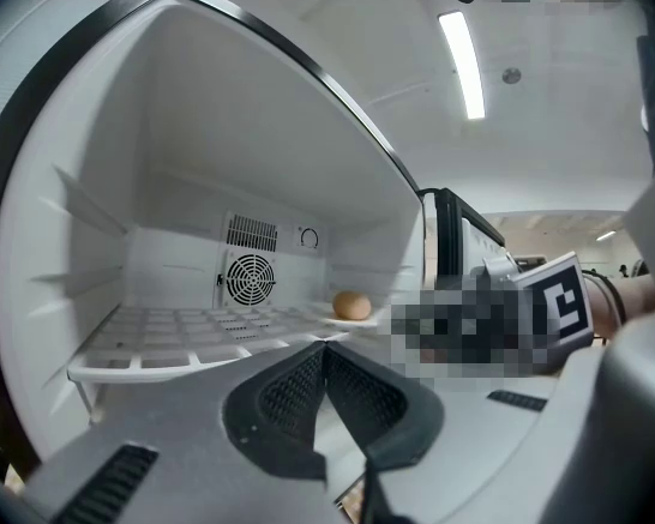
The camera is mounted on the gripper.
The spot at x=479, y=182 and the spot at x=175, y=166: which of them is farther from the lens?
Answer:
spot at x=479, y=182
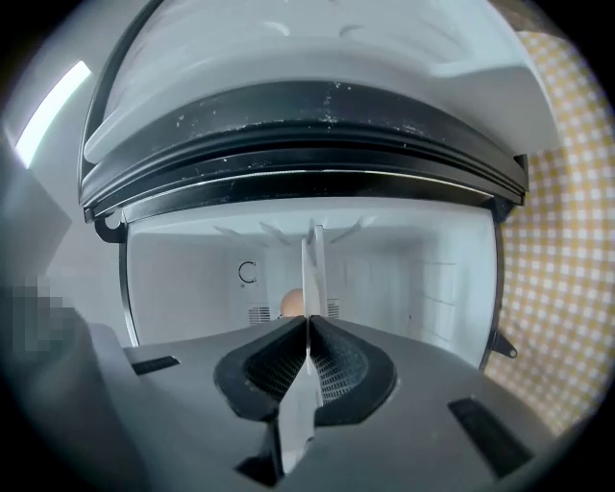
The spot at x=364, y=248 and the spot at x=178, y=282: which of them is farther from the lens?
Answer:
spot at x=364, y=248
